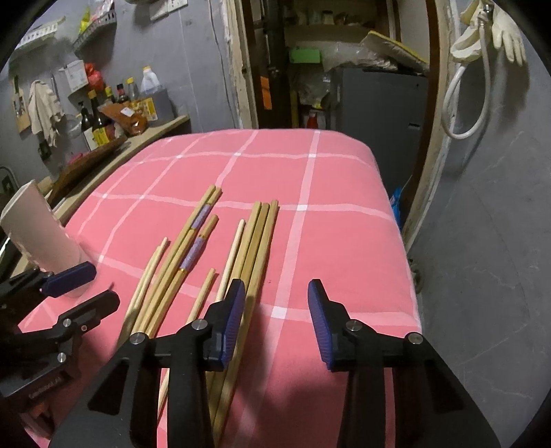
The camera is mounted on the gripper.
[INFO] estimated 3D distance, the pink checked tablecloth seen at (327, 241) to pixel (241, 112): 67.1cm
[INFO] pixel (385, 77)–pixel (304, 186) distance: 94.7cm
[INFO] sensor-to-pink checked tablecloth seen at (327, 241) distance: 17.4cm
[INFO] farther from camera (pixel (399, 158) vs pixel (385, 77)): pixel (399, 158)
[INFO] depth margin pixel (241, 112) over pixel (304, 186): 44.0cm
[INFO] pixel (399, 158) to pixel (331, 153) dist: 95.2cm
